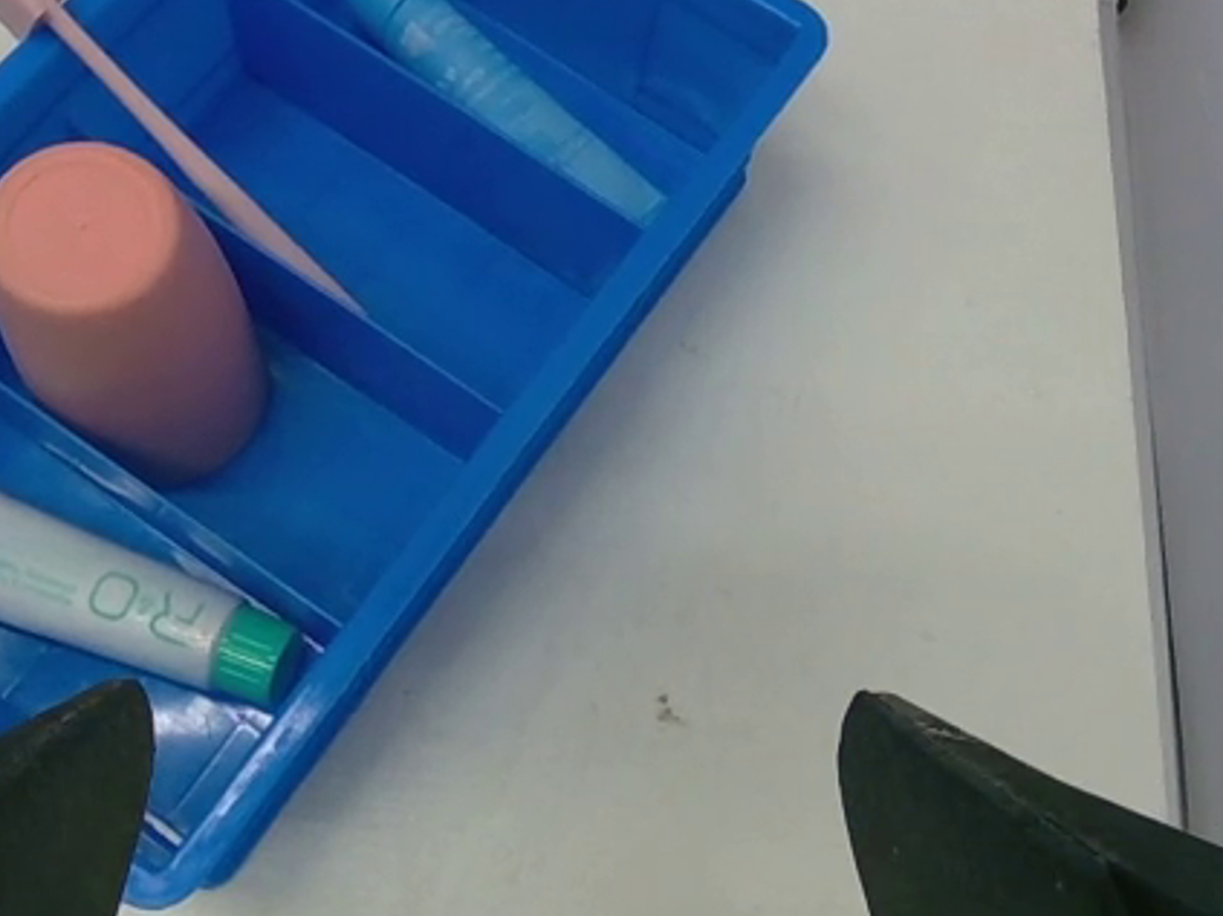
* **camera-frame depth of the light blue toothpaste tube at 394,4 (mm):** 421
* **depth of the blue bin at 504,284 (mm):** 426
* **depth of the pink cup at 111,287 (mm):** 299
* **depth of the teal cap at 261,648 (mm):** 352
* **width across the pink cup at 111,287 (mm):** 66
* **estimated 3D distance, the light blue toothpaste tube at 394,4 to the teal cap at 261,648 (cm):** 24.7
